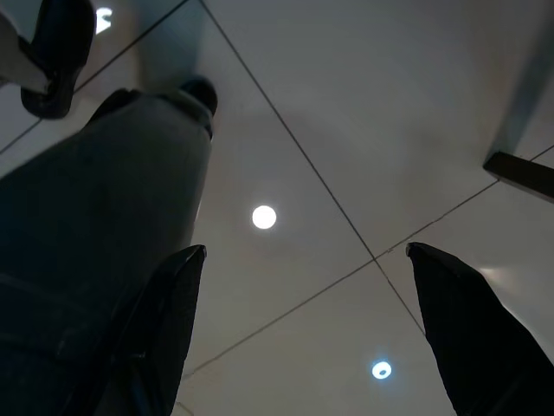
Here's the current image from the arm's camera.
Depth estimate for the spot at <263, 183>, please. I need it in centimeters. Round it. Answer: Measured from the camera, the spot at <263, 183> is 63 cm away.
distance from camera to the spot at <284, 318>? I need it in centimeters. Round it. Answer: The camera sees the spot at <284, 318> at a depth of 74 cm.
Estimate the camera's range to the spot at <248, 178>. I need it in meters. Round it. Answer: Along the camera's viewing axis, the spot at <248, 178> is 0.63 m out.
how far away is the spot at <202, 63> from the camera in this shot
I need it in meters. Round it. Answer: In this image, the depth of the spot at <202, 63> is roughly 0.55 m.
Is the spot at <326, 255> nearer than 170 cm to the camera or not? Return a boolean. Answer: true
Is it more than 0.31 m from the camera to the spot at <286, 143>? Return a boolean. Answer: true
